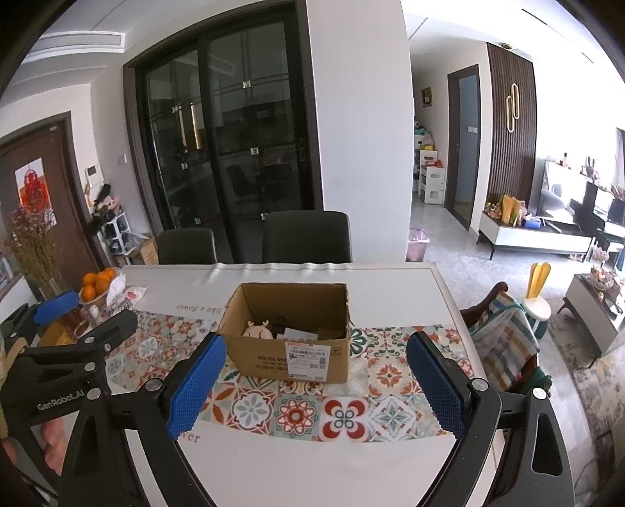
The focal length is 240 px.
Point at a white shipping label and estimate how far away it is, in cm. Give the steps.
Location: (307, 360)
Endpoints: (287, 360), (328, 364)
Span in the image = √((328 − 287)² + (364 − 360)²) = 41 px
Physical span ≈ 7.4 cm
Distance from the camera = focal length × physical span ÷ span in the image = 240 × 7.4 ÷ 41 = 43.3 cm
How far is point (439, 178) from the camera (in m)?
3.181
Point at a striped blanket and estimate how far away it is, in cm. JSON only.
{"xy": [502, 335], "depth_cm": 46.8}
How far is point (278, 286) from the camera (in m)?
0.508
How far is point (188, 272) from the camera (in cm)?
87.0
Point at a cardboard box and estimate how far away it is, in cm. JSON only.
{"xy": [307, 307], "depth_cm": 53.0}
